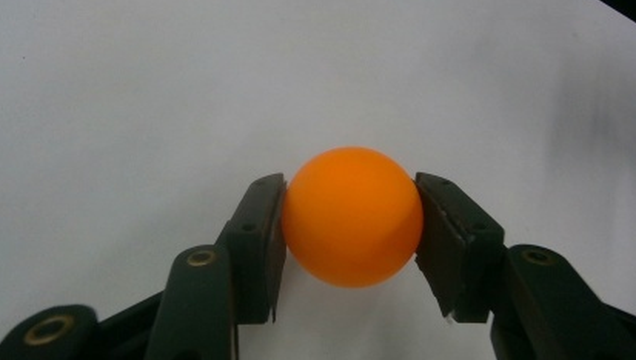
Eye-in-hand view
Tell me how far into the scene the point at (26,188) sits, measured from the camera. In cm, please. 11.9
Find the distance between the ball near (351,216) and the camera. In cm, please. 7.1
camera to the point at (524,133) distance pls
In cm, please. 20.5
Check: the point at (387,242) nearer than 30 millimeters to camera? No
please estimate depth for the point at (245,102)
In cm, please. 16.1
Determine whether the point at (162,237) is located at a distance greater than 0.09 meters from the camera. Yes
